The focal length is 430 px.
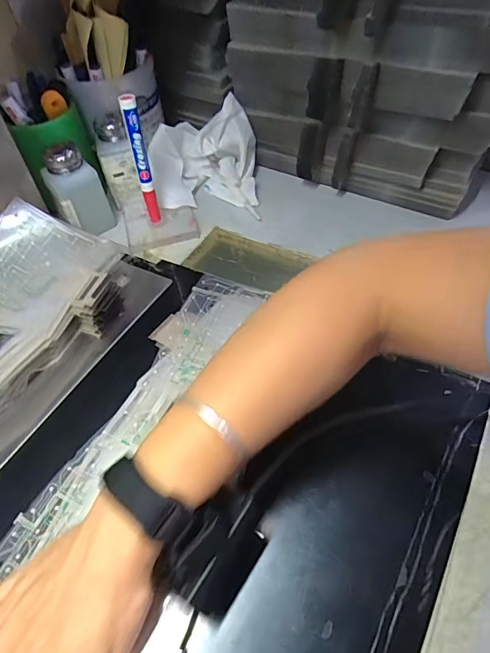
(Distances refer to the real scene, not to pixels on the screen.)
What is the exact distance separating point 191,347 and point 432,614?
0.858 ft

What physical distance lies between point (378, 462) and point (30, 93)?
1.820 ft

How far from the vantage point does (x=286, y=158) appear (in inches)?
22.40

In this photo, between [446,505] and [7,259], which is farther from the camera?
[7,259]

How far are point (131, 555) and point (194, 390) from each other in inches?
3.86

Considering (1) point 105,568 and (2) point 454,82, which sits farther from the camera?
(2) point 454,82

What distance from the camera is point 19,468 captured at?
16.63 inches

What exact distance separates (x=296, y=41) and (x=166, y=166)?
0.206m

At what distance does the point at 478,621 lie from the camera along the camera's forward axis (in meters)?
0.256

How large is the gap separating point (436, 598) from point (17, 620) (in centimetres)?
25.0

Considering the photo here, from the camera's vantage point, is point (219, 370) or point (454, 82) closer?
point (219, 370)

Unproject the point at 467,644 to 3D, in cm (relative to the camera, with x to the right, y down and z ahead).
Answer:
(13.0, 18.6, 25.0)

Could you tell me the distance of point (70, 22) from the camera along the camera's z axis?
46.4cm

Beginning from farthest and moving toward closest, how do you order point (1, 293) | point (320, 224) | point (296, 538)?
point (320, 224) > point (1, 293) > point (296, 538)

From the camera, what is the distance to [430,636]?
10.04 inches

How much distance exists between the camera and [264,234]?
1.702 feet

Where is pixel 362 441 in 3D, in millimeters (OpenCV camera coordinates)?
(91, 89, 334)

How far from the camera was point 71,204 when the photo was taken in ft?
1.585

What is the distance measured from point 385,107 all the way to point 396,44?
2.10 inches

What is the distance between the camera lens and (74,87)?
0.504 m

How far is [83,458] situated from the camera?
1.092 ft

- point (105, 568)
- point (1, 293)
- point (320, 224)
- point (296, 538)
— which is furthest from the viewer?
point (320, 224)

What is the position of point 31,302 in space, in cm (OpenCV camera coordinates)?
(-20.8, -2.3, 41.6)
